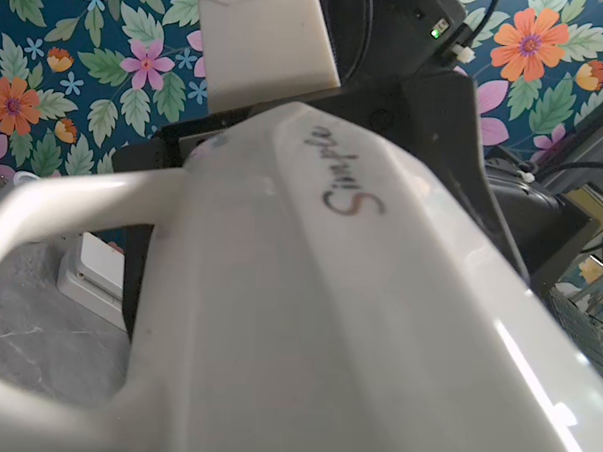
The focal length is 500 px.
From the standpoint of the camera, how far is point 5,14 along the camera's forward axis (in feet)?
1.993

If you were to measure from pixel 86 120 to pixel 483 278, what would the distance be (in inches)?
28.11

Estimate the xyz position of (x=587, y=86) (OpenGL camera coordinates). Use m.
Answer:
(0.353, 0.178, -0.807)

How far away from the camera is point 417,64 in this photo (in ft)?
0.897

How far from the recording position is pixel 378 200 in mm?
94

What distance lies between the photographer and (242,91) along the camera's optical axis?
7.39 inches

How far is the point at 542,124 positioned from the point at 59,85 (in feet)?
2.220

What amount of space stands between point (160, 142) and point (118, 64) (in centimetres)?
54.8

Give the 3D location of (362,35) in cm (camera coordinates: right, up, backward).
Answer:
(2.7, 8.5, -25.3)

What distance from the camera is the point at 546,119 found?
817 millimetres

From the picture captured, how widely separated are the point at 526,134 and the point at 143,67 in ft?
1.765

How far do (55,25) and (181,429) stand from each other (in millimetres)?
709

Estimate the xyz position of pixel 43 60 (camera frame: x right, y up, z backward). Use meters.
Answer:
(-0.368, 0.224, -0.645)

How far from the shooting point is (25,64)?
2.105 feet

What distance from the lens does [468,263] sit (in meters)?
0.088

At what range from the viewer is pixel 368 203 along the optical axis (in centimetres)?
9.3

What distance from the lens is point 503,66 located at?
30.51 inches

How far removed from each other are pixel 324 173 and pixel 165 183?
3.8cm
